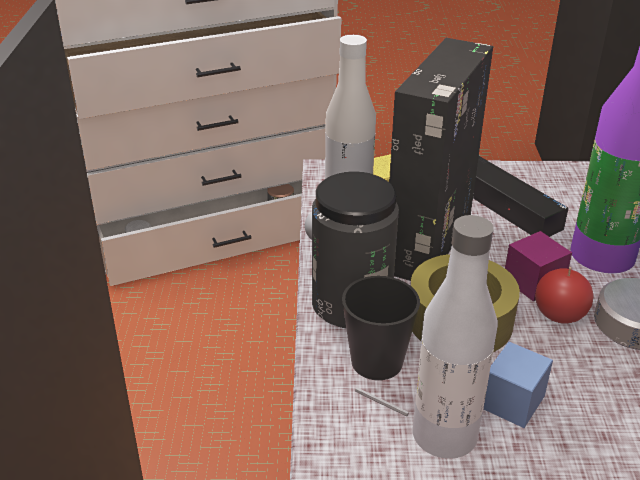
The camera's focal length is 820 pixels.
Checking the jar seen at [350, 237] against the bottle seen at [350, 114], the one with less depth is the jar.
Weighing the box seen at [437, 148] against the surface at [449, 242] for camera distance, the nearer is the box seen at [437, 148].
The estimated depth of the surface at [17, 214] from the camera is 0.922 metres.
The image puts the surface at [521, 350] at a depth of 0.776 metres.
